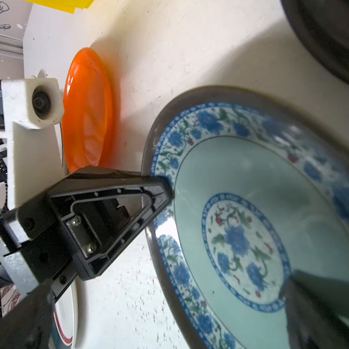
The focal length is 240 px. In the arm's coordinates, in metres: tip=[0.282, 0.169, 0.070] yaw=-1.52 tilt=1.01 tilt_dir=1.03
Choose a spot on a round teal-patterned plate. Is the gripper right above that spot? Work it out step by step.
Round teal-patterned plate: pixel (274, 242)
Where the gripper would land: (242, 266)
Error right in the picture ≈ 0.019 m
Error up in the picture ≈ 0.016 m
Picture right, in the arm's axes = (cos(yaw), sin(yaw)) = (cos(-1.52), sin(-1.52)) = (0.051, -0.999)
Picture up, in the arm's axes = (-sin(yaw), cos(yaw)) = (0.999, 0.051)
Move = error right · picture right + error up · picture up = 0.019 · (0.051, -0.999) + 0.016 · (0.999, 0.051) = (0.017, -0.018) m
New position = tip + move = (0.282, 0.169) + (0.017, -0.018) = (0.299, 0.151) m
Distance to move = √(0.017² + (-0.018)²) = 0.025 m
Lined up (within 0.02 m)? 0.025 ≥ 0.02, so no
